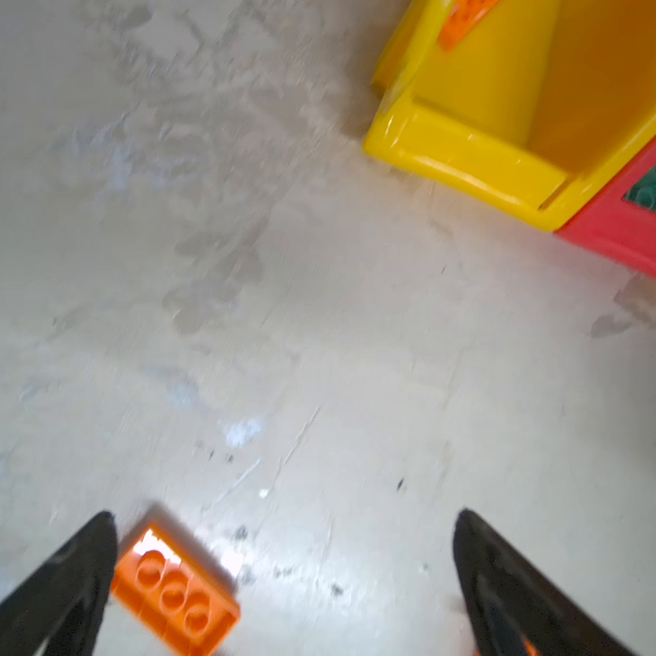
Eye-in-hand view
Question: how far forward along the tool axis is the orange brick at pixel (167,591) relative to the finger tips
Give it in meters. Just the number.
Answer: 0.045

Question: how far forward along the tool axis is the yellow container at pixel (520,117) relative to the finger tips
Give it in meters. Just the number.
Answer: 0.200

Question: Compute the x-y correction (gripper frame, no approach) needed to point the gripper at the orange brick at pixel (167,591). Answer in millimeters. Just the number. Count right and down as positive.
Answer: (-56, +109)

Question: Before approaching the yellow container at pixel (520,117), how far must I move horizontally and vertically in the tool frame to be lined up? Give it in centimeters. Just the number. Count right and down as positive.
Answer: (+15.6, -8.9)

